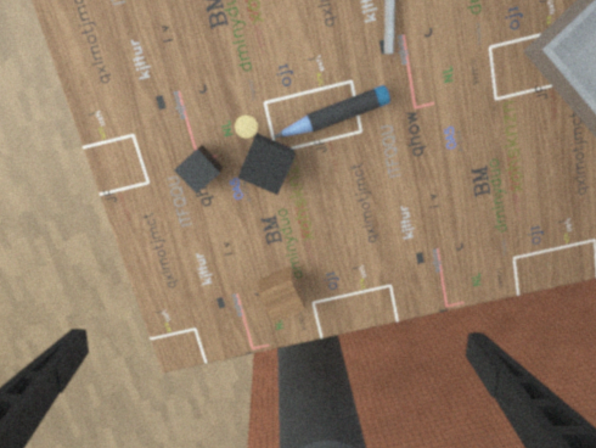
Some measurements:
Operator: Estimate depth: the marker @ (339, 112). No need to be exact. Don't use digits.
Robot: three hundred seventy-six millimetres
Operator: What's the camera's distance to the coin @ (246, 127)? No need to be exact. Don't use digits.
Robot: three hundred eighty-nine millimetres
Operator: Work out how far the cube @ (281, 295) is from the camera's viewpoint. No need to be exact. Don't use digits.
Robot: four hundred four millimetres
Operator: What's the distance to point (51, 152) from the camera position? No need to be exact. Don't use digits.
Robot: one thousand twenty-five millimetres
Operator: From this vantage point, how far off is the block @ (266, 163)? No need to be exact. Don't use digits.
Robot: three hundred sixty-seven millimetres
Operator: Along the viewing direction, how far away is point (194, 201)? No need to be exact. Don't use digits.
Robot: four hundred seven millimetres
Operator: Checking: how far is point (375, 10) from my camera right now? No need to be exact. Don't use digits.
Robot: three hundred seventy millimetres
